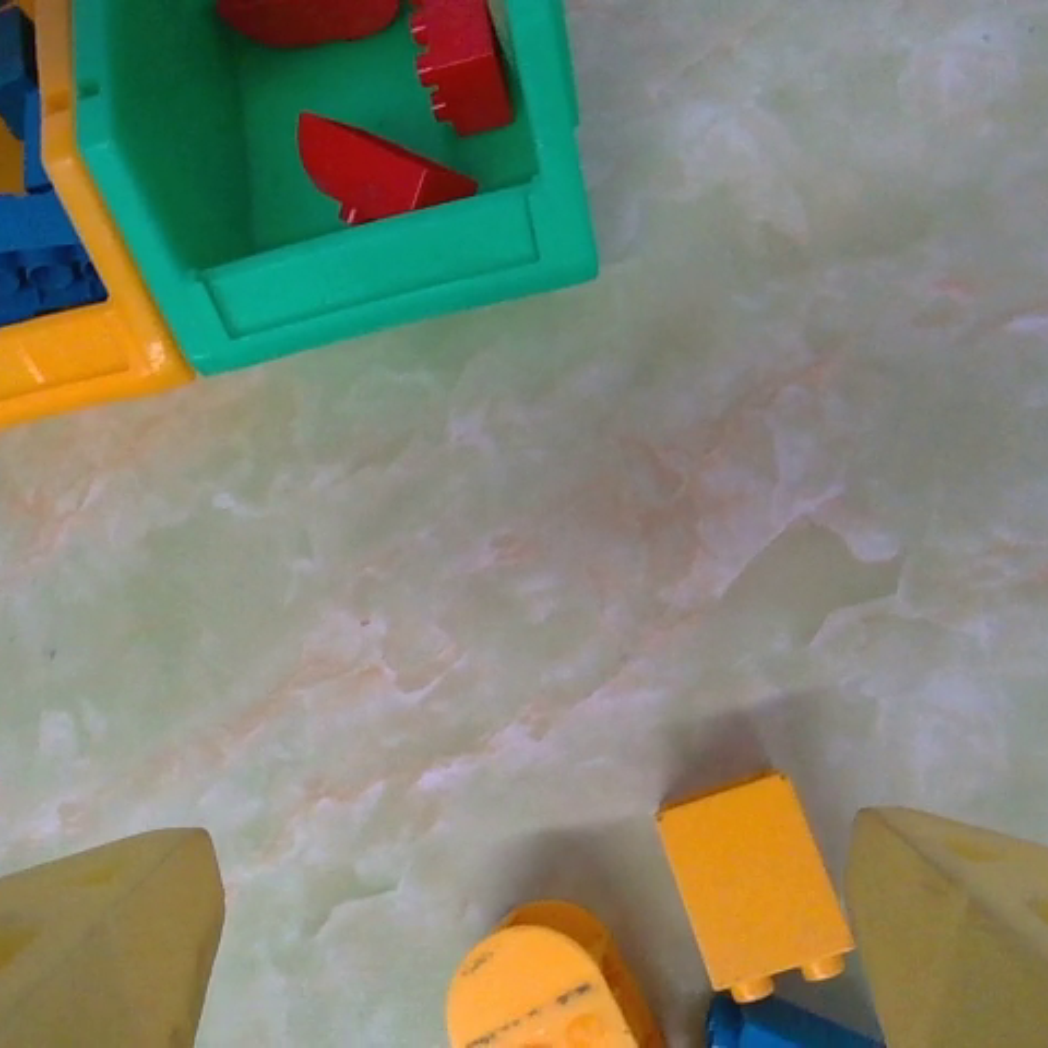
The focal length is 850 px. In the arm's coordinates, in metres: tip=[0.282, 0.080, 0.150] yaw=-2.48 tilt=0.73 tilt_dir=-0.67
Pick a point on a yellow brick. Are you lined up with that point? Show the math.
Yellow brick: pixel (754, 885)
Where the gripper would land, going straight down: (643, 800)
Gap right in the picture ≈ 0.026 m
Gap up in the picture ≈ -0.017 m
Picture right, in the arm's axes = (cos(yaw), sin(yaw)) = (cos(-2.48), sin(-2.48)) = (-0.789, -0.614)
Picture up, in the arm's axes = (-sin(yaw), cos(yaw)) = (0.614, -0.789)
Move = gap right × picture right + gap up × picture up = 0.026 × (-0.789, -0.614) + (-0.017) × (0.614, -0.789) = (-0.031, -0.003) m
Goal = tip + move = (0.282, 0.080) + (-0.031, -0.003) = (0.251, 0.077) m
Length of the move = √((-0.031)² + (-0.003)²) = 0.031 m
Lined up (within 0.02 m)? 0.031 ≥ 0.02, so no
